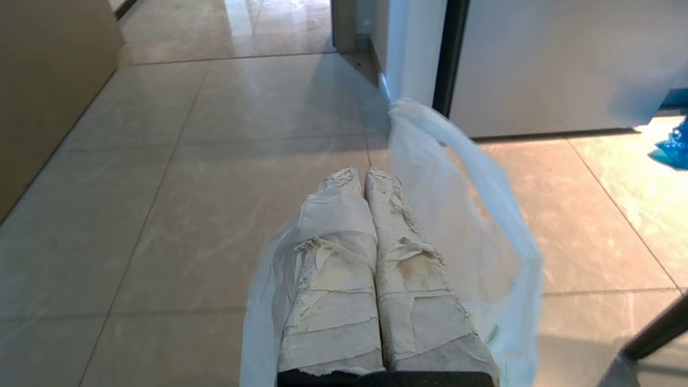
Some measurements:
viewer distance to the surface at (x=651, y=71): 115.9 cm
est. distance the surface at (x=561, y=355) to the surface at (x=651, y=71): 87.5 cm
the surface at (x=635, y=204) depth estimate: 106.2 cm
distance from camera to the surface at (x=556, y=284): 88.8 cm
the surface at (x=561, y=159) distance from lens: 119.7 cm
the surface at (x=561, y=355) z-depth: 77.1 cm
